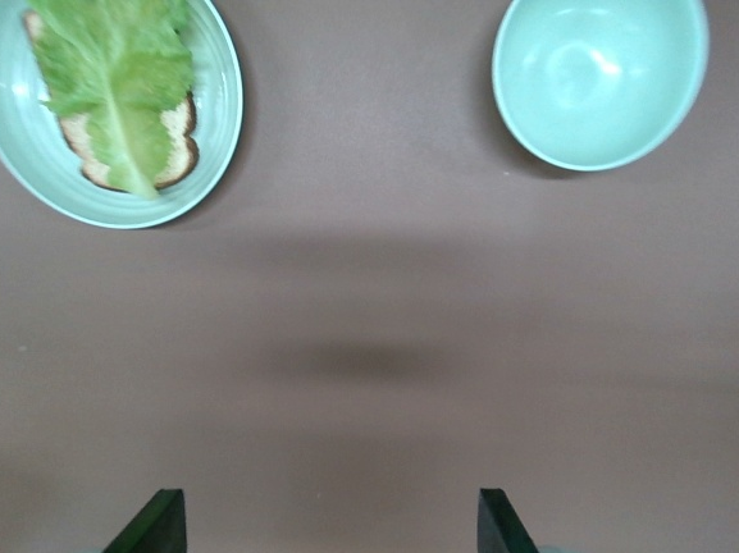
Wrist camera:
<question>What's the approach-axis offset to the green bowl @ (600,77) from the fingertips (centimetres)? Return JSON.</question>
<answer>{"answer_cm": 21.3}</answer>
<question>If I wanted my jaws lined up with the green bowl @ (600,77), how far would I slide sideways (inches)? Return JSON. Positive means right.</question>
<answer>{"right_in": 7.1}</answer>
